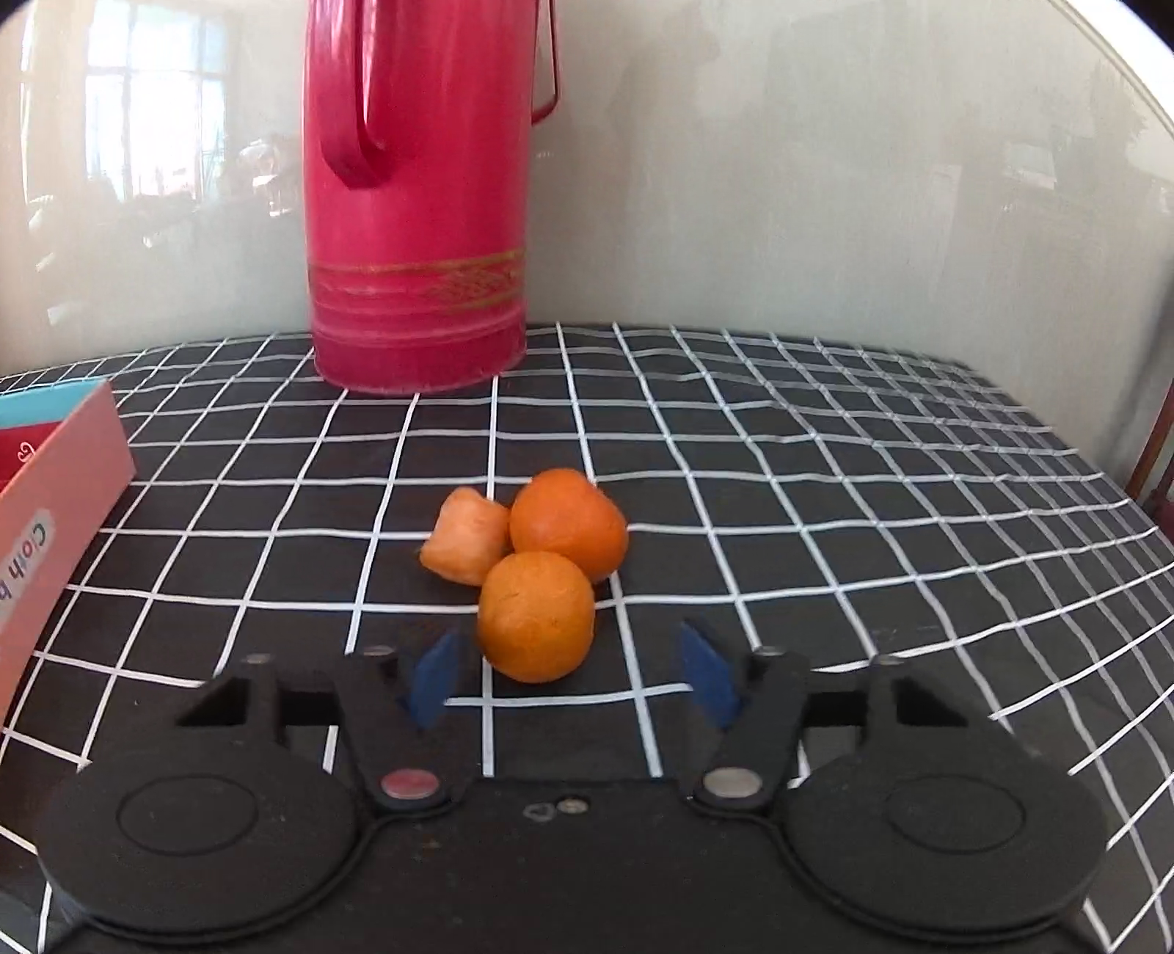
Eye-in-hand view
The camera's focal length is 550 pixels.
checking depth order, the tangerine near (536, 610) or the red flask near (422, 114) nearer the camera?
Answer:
tangerine
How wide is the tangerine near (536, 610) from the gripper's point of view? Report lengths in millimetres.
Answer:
32
